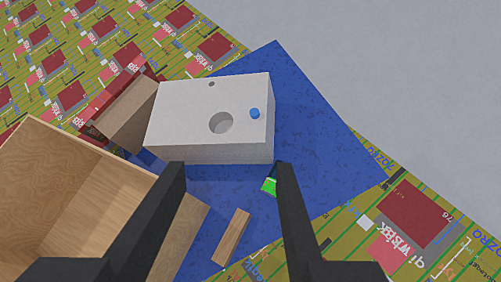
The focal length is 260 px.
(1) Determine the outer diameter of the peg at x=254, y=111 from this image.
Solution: Roughly 0.5 inches
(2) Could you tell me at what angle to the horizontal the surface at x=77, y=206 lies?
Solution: Roughly 0 degrees
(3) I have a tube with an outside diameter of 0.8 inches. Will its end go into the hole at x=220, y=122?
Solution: Yep
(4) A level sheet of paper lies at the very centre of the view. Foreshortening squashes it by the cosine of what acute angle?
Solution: Roughly 29 degrees
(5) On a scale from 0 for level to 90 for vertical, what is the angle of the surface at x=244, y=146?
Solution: Roughly 89 degrees
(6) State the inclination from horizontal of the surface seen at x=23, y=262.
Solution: Roughly 90 degrees
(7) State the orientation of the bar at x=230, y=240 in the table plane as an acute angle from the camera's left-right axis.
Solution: Roughly 62 degrees
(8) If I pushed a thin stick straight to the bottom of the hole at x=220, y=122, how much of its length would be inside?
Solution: Roughly 0.9 inches
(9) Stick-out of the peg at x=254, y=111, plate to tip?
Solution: Roughly 0.3 inches
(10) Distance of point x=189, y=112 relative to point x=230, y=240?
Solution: Roughly 7.5 inches
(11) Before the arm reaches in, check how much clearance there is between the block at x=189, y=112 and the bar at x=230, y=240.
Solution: Roughly 2.8 inches
